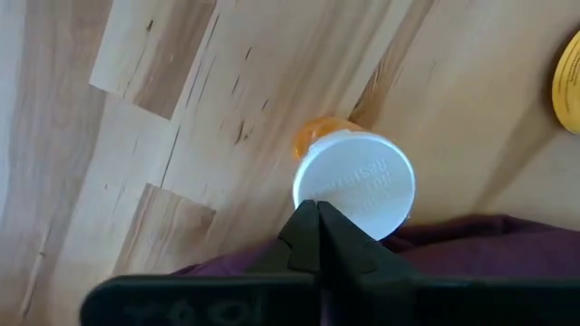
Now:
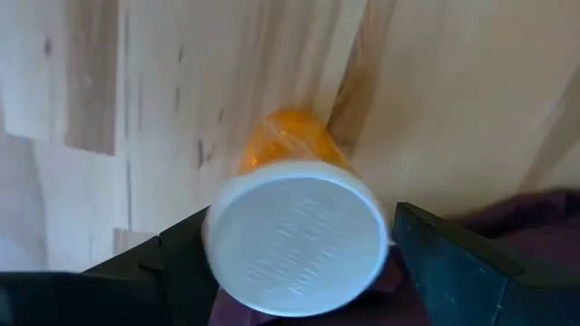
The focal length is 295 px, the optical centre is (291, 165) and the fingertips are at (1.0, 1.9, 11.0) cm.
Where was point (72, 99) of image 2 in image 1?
[154, 67]
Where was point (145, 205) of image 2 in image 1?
[181, 167]
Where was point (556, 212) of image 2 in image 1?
[497, 230]
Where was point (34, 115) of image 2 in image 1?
[117, 74]
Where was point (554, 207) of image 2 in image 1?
[495, 227]
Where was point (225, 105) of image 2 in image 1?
[270, 98]
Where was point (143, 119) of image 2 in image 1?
[204, 94]
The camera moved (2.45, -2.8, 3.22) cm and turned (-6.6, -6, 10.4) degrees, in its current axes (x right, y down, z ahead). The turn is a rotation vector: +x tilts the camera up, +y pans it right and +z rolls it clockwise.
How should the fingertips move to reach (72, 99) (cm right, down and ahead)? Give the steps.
Match in image 1: (154, 67)
Lens distortion: small
With the camera's turn undone = (154, 67) rotated by (6.6, 6, -10.4) degrees = (167, 57)
Parallax in x = 167 − 72 = 95 px
Pixels from centre = 167 − 291 = -124 px
Depth = (focal length × move right − pixels from centre × move ahead) / parallax = (295 × 2.45 − (-124) × 3.22) / 95 = (722.75 − (-399.28)) / 95 = 1122.03 / 95 = 11.8 cm
Right of the camera ≈ -8.9 cm
Down from the camera ≈ -2.7 cm
Offset = (right, down, depth) − fingertips = (-8.9, -2.7, 11.8) − (1.0, 1.9, 11.0) = (-9.9, -4.6, 0.8) cm
Would closing now pinch that exact spot? no
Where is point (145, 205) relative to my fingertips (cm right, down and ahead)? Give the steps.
Match in image 1: (181, 167)
Lens distortion: small
With the camera's turn undone = (181, 167) rotated by (6.6, 6, -10.4) degrees = (214, 150)
Parallax in x = 214 − 145 = 69 px
Pixels from centre = 214 − 291 = -77 px
Depth = (focal length × move right − pixels from centre × move ahead) / parallax = (295 × 2.45 − (-77) × 3.22) / 69 = (722.75 − (-247.94)) / 69 = 970.69 / 69 = 14.1 cm
Right of the camera = (x − centre x) × depth / focal length = (145 − 291) × 14.1 / 295 = -7.0 cm
Down from the camera = (y − centre y) × depth / focal length = (205 − 165) × 14.1 / 295 = 1.9 cm
Offset = (right, down, depth) − fingertips = (-7.0, 1.9, 14.1) − (1.0, 1.9, 11.0) = (-8.0, 0.0, 3.1) cm
Would closing now pinch that exact spot? no
